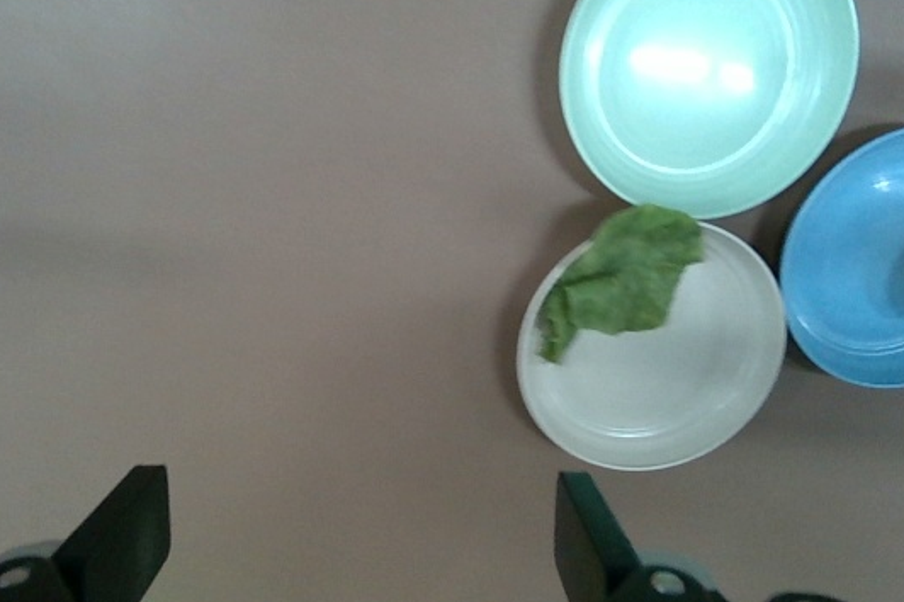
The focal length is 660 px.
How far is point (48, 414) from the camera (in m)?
0.497
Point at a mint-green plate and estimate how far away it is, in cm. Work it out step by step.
Pixel: (711, 50)
Edge pixels: (567, 23), (850, 90)
Apparent size = √((850 − 567)² + (90 − 23)²) = 291 px
Actual size ≈ 19.7 cm
Distance from the camera = focal length × actual size ÷ apparent size = 660 × 19.7 ÷ 291 = 44.7 cm
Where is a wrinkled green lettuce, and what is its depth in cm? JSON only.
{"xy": [615, 289], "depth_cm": 46.5}
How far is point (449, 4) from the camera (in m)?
0.436
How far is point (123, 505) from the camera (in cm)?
13.1
